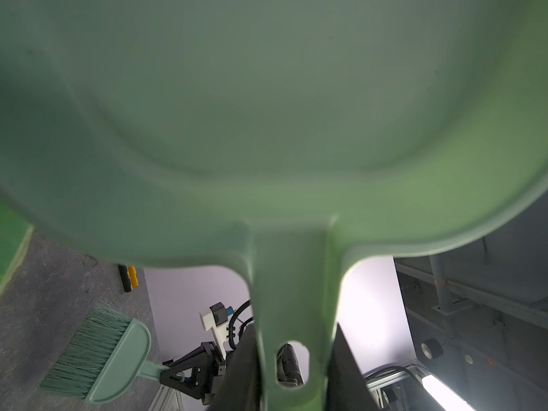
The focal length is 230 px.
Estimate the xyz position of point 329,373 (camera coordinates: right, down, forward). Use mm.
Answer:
(17, 47, 69)

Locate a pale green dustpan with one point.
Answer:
(274, 106)

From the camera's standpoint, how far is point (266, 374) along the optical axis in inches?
2.93

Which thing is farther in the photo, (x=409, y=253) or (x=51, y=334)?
(x=51, y=334)

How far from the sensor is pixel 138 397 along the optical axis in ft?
2.031

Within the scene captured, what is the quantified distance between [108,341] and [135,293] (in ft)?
1.106

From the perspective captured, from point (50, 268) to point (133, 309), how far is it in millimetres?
281

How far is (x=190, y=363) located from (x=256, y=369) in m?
0.458

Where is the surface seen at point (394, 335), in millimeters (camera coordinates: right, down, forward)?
(493, 495, 922)

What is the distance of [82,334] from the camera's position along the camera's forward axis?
389 millimetres

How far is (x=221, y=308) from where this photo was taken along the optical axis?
1.562 ft

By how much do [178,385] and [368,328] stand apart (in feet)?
2.485

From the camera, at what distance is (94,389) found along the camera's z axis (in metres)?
0.384

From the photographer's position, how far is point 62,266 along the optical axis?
47.4 cm

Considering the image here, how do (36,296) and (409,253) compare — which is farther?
(36,296)

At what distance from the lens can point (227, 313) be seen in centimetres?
49.0

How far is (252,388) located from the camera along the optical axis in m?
0.062

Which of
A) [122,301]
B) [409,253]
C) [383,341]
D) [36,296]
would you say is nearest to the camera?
[409,253]
